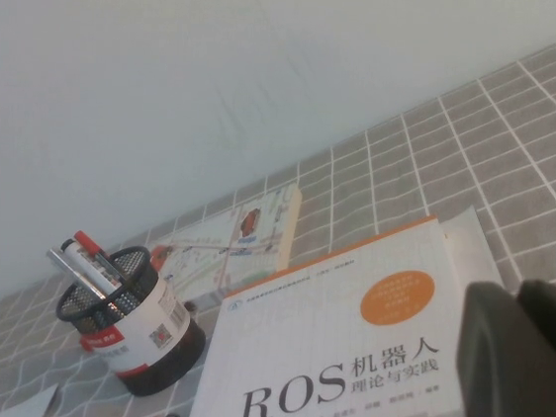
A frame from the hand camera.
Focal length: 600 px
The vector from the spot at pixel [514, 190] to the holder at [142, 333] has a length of 33.0 centimeters.
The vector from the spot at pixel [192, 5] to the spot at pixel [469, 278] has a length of 48.1 centimeters.
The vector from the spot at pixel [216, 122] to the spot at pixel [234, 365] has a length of 43.2 centimeters.
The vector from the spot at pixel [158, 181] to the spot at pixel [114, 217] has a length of 9.4 centimeters.
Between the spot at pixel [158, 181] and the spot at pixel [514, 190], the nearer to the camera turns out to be the spot at pixel [514, 190].
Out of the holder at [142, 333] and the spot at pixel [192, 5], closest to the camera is the holder at [142, 333].
